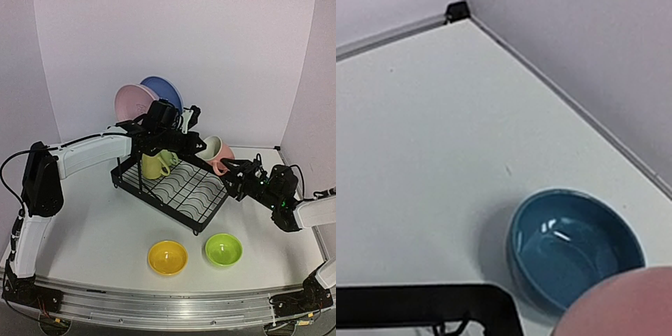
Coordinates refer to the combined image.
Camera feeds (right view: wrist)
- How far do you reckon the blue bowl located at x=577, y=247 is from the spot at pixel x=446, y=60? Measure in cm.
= 25.4
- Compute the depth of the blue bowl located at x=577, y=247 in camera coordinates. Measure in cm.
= 44.0
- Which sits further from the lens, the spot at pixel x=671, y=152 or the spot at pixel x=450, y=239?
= spot at pixel x=671, y=152
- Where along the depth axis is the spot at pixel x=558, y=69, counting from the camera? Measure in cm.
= 61.7
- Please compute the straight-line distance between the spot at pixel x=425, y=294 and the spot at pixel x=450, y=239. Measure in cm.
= 11.2
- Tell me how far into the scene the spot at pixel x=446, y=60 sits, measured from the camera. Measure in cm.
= 56.4
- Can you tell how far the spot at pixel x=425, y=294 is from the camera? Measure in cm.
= 30.5
